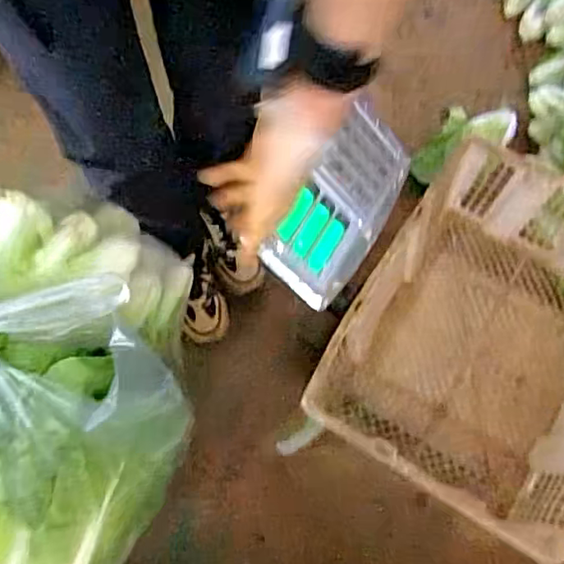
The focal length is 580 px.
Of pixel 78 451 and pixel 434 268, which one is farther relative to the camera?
pixel 434 268

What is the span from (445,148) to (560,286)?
0.377 m

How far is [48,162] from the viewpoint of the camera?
1.304 meters

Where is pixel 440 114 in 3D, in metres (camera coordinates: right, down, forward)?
(0.311, -0.329, 1.193)

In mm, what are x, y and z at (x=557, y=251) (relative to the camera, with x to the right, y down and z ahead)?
(420, -44, 914)

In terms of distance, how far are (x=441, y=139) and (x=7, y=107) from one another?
3.045 feet

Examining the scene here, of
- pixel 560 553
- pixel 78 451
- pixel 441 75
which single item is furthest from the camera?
pixel 441 75

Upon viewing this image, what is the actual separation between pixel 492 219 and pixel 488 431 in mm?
321

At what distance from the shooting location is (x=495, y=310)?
3.059 ft

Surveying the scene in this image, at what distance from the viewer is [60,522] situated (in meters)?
0.496

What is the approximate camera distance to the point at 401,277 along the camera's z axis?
3.059 ft

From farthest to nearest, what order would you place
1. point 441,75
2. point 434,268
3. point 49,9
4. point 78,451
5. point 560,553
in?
point 441,75, point 434,268, point 560,553, point 49,9, point 78,451

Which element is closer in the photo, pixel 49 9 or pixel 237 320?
pixel 49 9

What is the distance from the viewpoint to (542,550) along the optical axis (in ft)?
2.196

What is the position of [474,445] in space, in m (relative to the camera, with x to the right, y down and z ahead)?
(0.286, 0.247, 0.869)

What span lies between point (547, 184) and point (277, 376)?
0.503 meters

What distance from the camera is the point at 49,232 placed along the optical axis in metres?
0.535

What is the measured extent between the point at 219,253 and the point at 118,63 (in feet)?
1.377

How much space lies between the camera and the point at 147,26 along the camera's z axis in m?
0.631

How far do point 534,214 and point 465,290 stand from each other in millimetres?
147

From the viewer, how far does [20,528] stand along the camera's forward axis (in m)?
0.474

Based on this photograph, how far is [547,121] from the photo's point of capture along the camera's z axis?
3.676ft

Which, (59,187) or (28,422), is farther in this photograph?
(59,187)
